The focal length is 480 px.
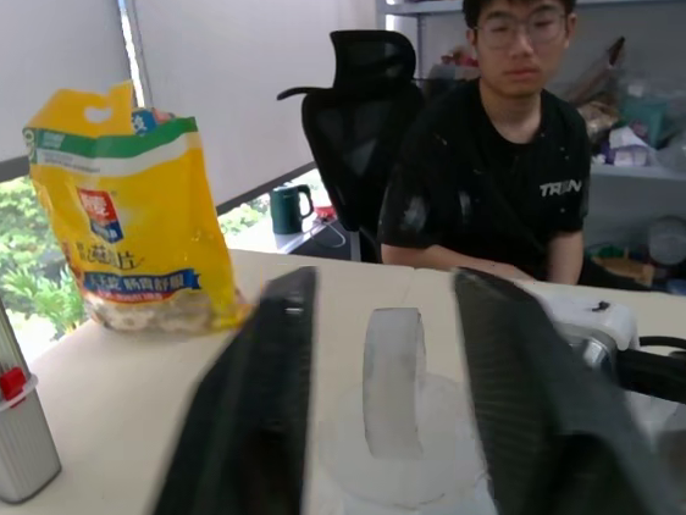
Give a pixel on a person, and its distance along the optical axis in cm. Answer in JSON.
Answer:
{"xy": [497, 159], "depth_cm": 88.1}

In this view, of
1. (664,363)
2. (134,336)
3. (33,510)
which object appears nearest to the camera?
(664,363)

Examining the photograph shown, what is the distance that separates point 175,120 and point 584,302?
0.430 meters

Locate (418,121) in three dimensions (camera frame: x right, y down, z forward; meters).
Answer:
(0.142, -0.262, 0.920)

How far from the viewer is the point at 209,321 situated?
1.857ft

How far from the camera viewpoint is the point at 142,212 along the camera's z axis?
0.490 meters

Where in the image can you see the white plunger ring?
(394,380)

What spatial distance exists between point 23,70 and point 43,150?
33.4cm

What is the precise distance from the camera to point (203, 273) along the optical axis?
1.787 feet

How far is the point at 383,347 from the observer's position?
95mm

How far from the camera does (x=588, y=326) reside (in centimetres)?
17.4

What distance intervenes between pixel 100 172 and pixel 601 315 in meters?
0.462

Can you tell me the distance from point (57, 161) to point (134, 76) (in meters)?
0.505

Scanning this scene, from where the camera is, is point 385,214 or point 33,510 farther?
point 385,214

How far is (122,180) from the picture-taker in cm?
47.2

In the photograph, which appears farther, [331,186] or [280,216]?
[280,216]

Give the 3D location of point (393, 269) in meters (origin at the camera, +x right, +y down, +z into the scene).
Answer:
(0.081, 0.018, 0.791)

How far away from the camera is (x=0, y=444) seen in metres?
0.351

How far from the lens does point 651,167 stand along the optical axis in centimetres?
139.1
